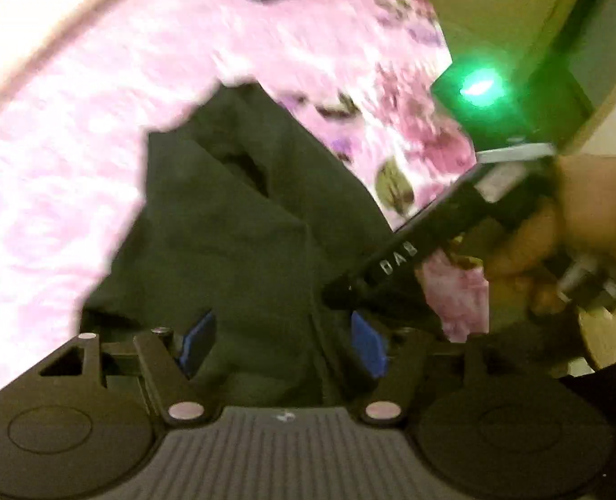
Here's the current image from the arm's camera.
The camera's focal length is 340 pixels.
d(the surface at column 232, row 51, the surface at column 160, row 105)	15.6 cm.
the surface at column 231, row 366 or the surface at column 393, row 218 nearer camera	The surface at column 231, row 366.
measured depth of the surface at column 160, row 105	37.0 cm.
